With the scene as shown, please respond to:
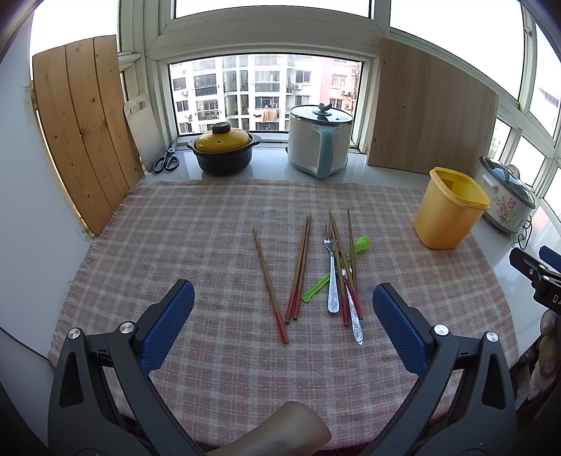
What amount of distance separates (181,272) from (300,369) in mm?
239

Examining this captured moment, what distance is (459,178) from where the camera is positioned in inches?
13.91

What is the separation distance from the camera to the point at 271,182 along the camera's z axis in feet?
1.696

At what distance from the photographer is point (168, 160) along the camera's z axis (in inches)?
23.07

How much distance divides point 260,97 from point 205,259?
1.784ft

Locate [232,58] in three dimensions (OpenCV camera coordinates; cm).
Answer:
(-15.1, -50.6, 51.8)

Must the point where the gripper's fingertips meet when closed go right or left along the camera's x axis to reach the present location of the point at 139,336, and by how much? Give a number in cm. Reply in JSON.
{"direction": "left", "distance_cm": 5.2}

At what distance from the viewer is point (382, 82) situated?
18.28 inches

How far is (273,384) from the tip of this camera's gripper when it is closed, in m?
0.188

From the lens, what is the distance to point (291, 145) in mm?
541

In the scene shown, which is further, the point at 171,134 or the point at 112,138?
the point at 171,134

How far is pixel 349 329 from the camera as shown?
0.883 ft

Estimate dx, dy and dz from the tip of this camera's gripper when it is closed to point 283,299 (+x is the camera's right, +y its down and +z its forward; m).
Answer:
(0.004, 0.081, 0.175)

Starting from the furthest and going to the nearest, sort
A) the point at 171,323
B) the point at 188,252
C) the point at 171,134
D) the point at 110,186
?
the point at 171,134
the point at 110,186
the point at 188,252
the point at 171,323

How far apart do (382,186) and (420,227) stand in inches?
7.26

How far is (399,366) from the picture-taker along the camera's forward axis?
220 mm

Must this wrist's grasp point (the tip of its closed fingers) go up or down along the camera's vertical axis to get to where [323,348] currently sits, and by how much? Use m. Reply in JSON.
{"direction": "down", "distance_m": 0.136}

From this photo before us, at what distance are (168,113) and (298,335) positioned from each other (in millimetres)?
742

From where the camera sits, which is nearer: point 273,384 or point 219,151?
point 273,384

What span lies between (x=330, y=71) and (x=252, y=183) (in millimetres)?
443

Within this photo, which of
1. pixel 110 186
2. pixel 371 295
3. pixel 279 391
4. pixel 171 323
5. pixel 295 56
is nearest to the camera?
pixel 171 323

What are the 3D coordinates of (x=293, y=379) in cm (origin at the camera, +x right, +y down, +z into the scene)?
(1.6, 19.9, 22.0)

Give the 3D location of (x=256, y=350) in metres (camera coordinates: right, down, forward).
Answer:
(-0.032, 0.170, 0.247)

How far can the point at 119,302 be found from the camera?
0.884 feet

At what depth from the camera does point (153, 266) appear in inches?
13.02

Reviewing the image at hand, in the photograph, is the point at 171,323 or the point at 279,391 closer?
the point at 171,323

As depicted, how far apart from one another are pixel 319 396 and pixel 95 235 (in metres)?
0.541
